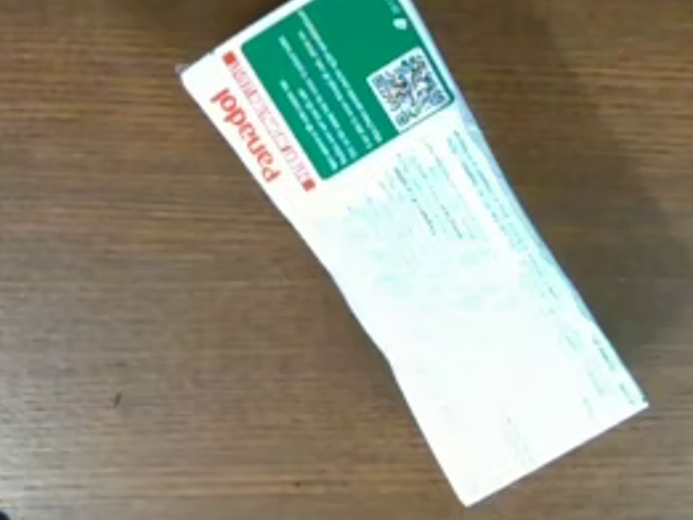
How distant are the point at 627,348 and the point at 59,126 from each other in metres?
0.16

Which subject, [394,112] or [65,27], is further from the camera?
[65,27]

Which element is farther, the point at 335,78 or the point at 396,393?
the point at 396,393

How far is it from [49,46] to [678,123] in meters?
0.16

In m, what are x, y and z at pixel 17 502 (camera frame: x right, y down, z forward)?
(-0.088, 0.066, 0.246)

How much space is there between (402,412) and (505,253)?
0.211 ft

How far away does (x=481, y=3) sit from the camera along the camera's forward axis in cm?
20.7

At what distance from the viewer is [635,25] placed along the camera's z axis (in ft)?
0.67

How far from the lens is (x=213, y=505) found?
0.797 feet

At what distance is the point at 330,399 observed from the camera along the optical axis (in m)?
0.23

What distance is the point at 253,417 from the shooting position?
0.24 meters

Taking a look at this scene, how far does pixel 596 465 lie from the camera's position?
0.765ft

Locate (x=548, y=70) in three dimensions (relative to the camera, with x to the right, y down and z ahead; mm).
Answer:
(50, -47, 209)

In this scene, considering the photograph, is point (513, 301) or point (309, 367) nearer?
point (513, 301)

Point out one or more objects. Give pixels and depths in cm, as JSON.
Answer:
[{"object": "green label", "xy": [338, 72], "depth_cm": 18.5}]

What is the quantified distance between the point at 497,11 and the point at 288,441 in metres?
0.12

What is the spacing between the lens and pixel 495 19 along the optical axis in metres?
0.21

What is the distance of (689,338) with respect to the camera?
0.731 feet
